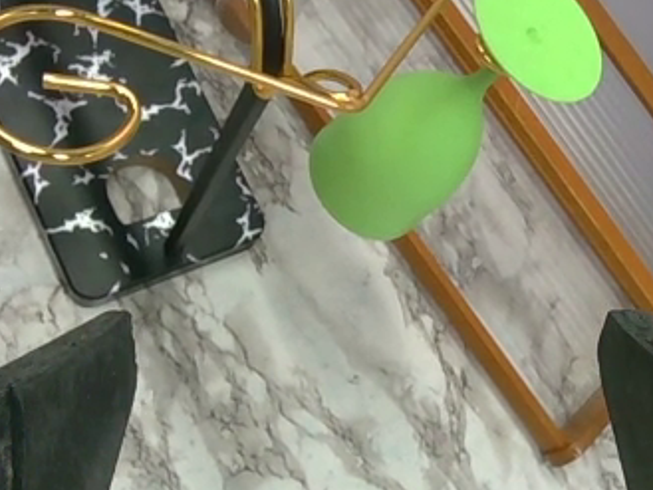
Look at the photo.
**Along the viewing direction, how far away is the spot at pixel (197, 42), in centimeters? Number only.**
61.6

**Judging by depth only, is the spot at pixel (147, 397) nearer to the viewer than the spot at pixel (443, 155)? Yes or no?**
No.

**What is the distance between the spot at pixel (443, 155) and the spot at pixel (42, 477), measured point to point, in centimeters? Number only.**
32.4

